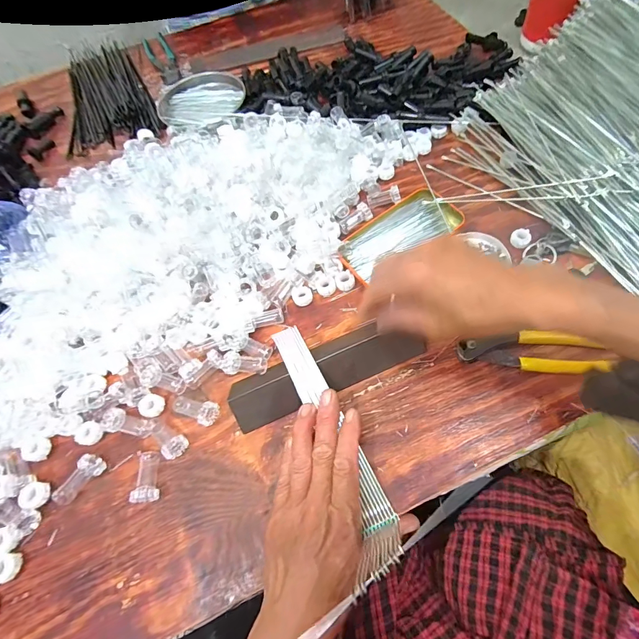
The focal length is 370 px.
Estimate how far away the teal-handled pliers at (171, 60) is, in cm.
66.2
